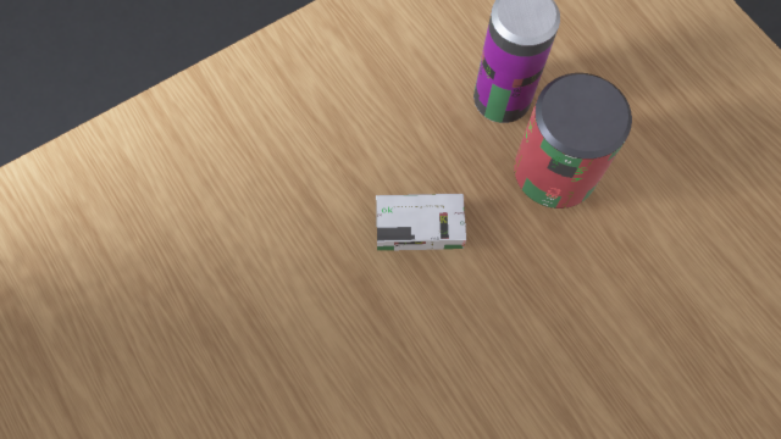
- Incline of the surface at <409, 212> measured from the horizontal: 0 deg
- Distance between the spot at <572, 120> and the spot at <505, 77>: 3.0 inches
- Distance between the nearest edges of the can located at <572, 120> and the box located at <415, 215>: 2.1 inches
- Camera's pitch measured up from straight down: 21 deg
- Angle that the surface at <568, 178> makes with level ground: 90 deg
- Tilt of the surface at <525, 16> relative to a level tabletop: 0 deg
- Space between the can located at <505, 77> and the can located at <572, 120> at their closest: 0.8 inches
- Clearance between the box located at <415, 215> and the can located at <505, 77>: 3.4 inches
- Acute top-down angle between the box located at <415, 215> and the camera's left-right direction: 2 deg
